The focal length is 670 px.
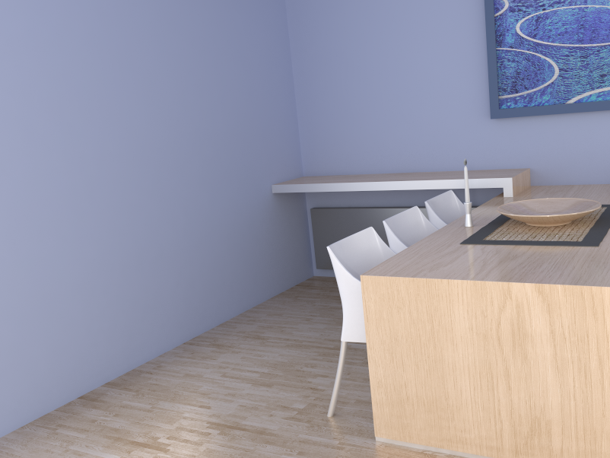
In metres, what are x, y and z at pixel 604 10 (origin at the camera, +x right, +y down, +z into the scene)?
(1.82, -1.33, 4.04)

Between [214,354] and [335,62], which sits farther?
[335,62]

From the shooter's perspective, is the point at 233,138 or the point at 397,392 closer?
the point at 397,392

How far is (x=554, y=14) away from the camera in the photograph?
420cm

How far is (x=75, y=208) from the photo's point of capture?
142 inches

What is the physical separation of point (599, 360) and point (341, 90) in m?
3.36

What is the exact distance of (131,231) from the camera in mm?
3949

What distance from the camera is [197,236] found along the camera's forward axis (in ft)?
14.5

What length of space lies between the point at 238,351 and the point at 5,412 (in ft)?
4.28

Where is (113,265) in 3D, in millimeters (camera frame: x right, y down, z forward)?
(-1074, 203, 3835)

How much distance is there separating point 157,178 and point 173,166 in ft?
0.54

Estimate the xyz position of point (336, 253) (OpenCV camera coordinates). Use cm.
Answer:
(14, 11, 308)

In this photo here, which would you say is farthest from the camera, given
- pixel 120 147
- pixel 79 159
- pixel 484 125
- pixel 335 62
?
pixel 335 62

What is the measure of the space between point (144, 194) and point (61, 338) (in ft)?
3.17

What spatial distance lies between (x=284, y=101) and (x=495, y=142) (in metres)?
1.66

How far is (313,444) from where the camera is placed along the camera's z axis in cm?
285

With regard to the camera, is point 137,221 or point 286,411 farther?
point 137,221

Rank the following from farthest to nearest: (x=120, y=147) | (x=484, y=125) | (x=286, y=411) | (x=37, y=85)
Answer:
(x=484, y=125)
(x=120, y=147)
(x=37, y=85)
(x=286, y=411)

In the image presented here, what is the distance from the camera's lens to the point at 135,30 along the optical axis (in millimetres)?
3961

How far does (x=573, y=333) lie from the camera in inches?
90.1

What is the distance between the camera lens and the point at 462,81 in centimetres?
466

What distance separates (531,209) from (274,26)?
2.63 metres

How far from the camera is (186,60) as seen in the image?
4326 mm
